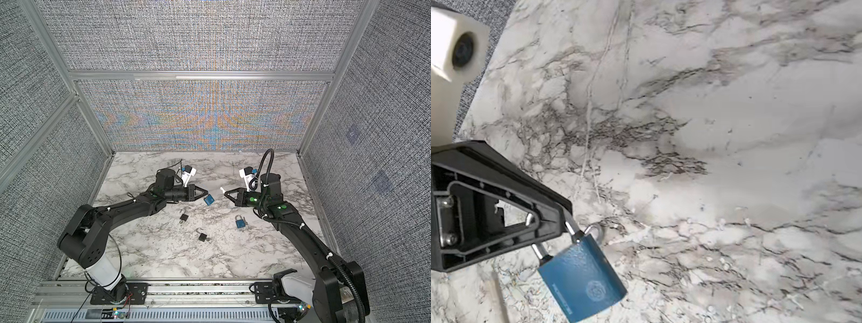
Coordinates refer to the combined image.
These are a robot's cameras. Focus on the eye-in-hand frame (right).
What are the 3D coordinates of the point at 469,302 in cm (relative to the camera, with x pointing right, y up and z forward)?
(-24.2, -18.5, 44.4)

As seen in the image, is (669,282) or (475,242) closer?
(475,242)

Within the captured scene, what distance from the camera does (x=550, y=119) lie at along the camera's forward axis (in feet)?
1.655

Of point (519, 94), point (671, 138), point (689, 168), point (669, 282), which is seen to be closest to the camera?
point (669, 282)

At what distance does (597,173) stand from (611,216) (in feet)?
0.190

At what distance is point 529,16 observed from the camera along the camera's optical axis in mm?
674

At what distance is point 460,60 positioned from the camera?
18.3 centimetres

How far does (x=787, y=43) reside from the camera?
355 mm

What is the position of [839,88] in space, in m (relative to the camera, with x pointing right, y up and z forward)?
(0.130, 0.048, 0.317)

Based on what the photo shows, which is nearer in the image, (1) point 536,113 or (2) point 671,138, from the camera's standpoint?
(2) point 671,138

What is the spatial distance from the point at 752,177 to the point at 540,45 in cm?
43.5

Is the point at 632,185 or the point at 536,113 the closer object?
the point at 632,185

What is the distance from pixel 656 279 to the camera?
0.323 m

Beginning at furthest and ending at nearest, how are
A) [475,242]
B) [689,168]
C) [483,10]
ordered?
1. [483,10]
2. [689,168]
3. [475,242]

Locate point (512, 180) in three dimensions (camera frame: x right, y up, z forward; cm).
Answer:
(-7.1, -0.9, 18.1)

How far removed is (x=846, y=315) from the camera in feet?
0.840

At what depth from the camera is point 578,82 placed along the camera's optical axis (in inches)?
19.71

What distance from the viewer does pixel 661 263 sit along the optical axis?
0.328m

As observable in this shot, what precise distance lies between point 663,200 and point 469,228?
0.659 ft

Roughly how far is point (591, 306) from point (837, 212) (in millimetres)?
182

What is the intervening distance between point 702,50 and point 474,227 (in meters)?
0.293

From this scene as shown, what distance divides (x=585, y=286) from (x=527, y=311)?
253 mm

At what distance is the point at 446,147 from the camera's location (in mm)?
191
